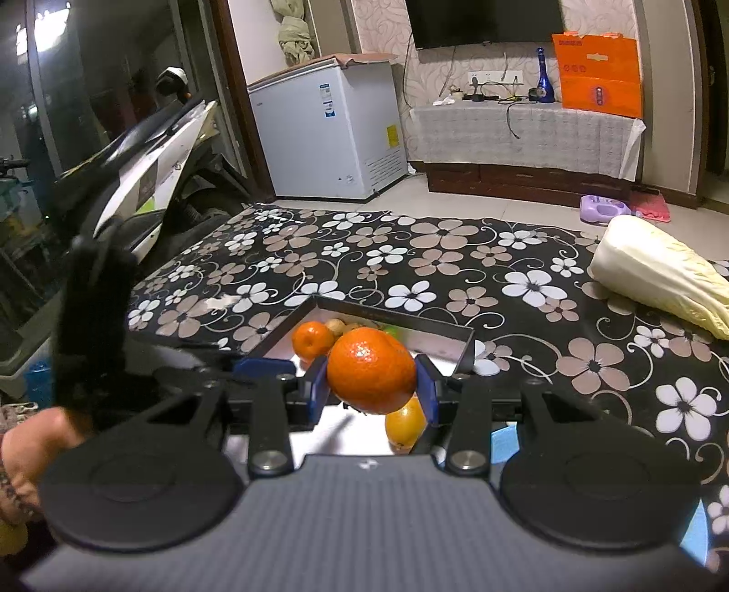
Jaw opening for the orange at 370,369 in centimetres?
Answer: 3.6 cm
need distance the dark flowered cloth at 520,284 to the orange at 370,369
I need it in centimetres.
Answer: 29.5 cm
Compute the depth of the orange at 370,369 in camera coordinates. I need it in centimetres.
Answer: 12.1 cm
